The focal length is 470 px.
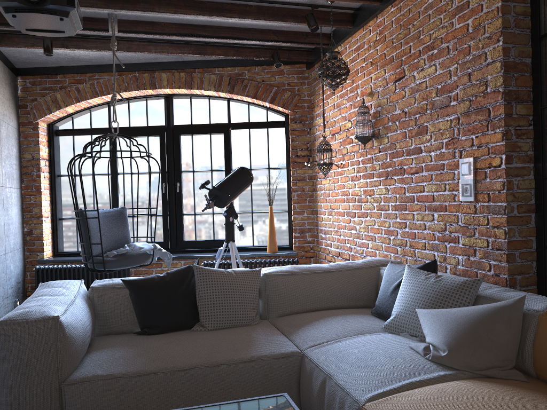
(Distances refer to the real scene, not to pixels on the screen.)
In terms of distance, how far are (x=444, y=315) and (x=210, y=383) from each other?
1115mm

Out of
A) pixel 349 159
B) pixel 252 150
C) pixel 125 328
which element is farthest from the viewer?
pixel 252 150

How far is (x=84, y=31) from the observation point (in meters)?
4.04

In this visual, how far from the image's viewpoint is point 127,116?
41788mm

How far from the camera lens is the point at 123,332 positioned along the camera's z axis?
2784 mm

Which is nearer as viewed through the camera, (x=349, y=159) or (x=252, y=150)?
(x=349, y=159)

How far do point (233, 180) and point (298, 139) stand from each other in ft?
3.82

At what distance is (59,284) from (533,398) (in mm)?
2458

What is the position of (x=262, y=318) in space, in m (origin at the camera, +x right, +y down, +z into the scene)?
(-0.08, 0.73, 3.11)

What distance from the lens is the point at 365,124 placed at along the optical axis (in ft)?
12.7

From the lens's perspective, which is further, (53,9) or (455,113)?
(455,113)

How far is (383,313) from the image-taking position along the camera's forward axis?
2.72 m

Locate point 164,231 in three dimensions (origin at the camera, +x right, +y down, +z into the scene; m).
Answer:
(-1.31, 0.28, 5.70)

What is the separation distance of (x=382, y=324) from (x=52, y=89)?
15.4 ft

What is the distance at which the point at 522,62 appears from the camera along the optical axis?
101 inches

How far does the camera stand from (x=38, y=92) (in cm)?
546

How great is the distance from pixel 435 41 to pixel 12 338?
2.91m

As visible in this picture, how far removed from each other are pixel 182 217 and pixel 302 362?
11.9ft

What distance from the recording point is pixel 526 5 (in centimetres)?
257

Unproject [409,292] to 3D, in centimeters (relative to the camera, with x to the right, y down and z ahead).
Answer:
(71, 44, 246)

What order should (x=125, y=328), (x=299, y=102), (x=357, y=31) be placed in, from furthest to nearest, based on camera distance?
(x=299, y=102)
(x=357, y=31)
(x=125, y=328)

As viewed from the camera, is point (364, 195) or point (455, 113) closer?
point (455, 113)

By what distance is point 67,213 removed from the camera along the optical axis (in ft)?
132
